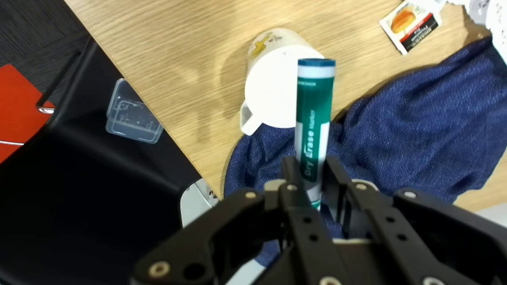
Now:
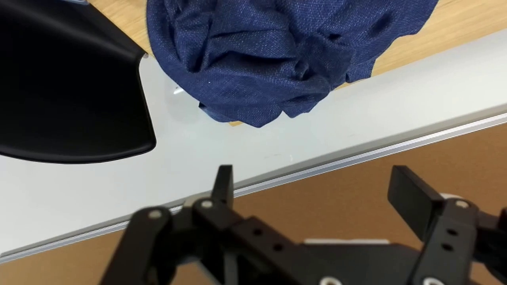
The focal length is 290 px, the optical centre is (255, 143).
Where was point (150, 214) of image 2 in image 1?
on the gripper
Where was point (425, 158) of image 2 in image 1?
out of view
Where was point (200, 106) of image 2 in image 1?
hidden
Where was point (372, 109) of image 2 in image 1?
hidden
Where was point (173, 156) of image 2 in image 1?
out of view
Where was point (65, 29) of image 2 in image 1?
[125, 163]
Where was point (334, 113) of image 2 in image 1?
hidden
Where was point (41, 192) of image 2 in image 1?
out of view
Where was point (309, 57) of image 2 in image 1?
hidden
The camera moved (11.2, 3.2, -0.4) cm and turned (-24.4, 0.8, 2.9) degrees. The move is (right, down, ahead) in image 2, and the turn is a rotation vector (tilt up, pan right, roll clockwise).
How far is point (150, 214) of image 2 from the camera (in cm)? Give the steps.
In image 1: it moves with the camera, so can't triangulate
Estimated depth ≈ 10.6 cm
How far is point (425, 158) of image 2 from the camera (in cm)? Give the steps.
In image 1: out of view, so can't triangulate
Estimated depth ≈ 63.2 cm
